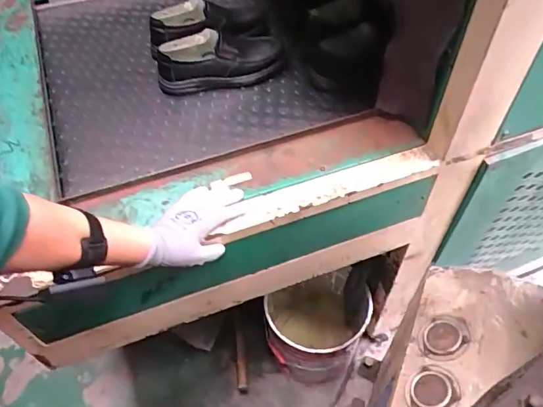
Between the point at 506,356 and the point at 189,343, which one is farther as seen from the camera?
the point at 189,343

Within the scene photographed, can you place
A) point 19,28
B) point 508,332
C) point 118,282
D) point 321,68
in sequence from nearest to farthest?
1. point 118,282
2. point 508,332
3. point 321,68
4. point 19,28

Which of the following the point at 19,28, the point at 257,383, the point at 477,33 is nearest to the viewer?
the point at 477,33

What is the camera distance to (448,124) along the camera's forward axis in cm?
76.2

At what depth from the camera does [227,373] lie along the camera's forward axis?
150.1 cm

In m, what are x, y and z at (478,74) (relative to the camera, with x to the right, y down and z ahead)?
(0.302, -0.189, 0.658)

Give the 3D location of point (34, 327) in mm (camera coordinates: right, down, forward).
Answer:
(-374, 197, 711)

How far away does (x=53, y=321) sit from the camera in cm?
71.5

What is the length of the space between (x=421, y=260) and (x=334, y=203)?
0.45 m

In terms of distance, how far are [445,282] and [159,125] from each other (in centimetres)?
65.4

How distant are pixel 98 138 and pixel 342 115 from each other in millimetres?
485

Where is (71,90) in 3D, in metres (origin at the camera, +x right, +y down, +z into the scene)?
(-0.452, -0.254, 1.017)

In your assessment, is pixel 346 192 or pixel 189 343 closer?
pixel 346 192

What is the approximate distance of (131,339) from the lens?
85.8cm

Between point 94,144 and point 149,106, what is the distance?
143 millimetres

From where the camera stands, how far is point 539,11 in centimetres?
57.4

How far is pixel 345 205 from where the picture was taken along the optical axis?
30.30 inches

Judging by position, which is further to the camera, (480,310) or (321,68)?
(321,68)

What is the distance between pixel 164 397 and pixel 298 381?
1.450 ft

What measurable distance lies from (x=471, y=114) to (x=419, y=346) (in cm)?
42.3

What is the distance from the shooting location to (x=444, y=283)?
34.98 inches

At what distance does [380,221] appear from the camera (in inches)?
34.06

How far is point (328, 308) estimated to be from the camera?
1531mm
